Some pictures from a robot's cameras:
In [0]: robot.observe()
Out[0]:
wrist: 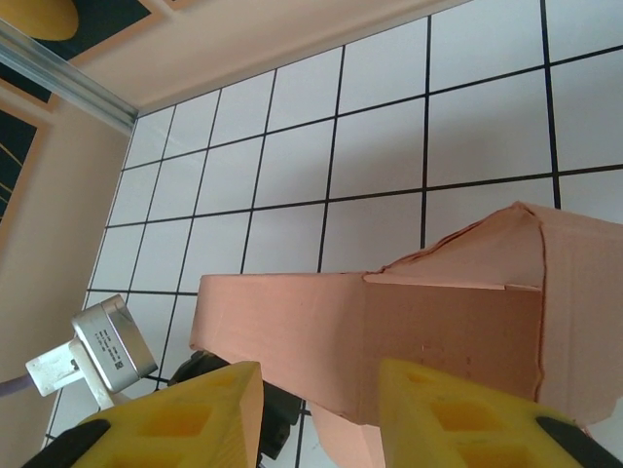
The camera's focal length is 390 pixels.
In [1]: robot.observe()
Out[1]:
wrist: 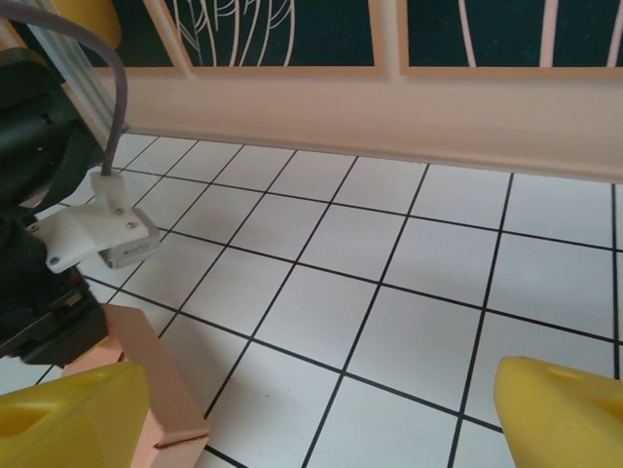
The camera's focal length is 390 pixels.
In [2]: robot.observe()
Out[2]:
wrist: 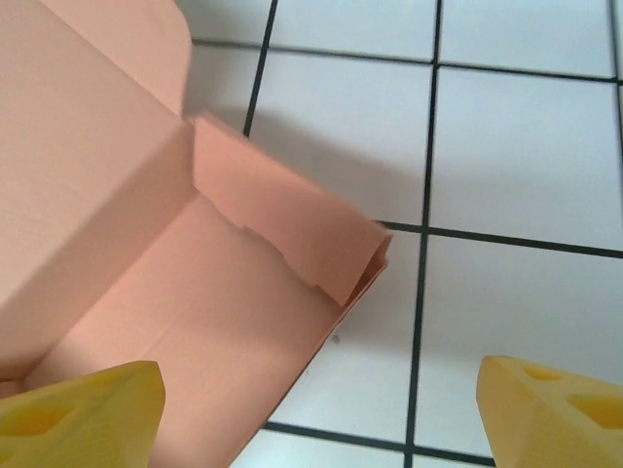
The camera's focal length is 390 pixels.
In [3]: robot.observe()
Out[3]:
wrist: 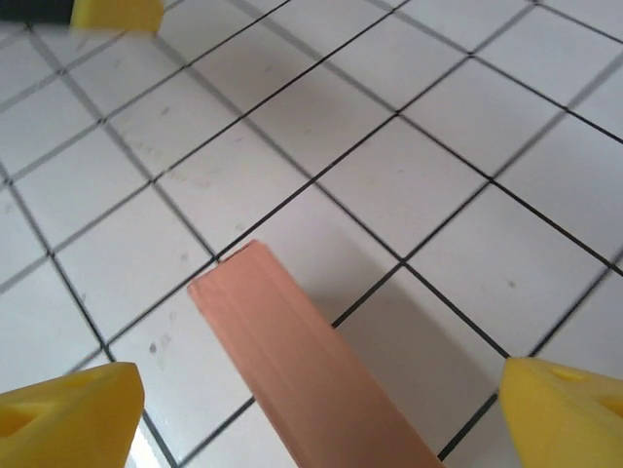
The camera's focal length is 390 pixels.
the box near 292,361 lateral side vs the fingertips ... left
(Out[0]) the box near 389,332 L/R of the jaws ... right
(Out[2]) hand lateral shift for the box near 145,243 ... left by 3.4 inches
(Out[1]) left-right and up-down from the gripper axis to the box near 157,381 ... left by 4.6 inches and down by 5.9 inches
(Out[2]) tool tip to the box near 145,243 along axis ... 4.0 inches
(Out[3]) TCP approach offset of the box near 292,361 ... 2.1 inches
